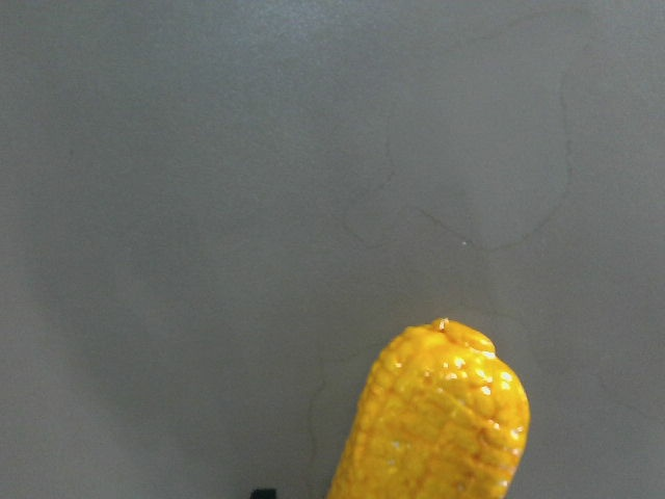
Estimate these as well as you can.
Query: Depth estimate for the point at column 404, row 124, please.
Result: Its depth is about 6 inches.
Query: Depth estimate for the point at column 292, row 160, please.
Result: Its depth is about 6 inches.
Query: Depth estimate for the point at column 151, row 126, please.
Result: Its depth is about 6 inches.
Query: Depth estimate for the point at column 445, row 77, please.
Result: Its depth is about 6 inches.
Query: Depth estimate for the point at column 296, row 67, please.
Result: Its depth is about 6 inches.
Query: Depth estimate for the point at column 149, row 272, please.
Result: Its depth is about 6 inches.
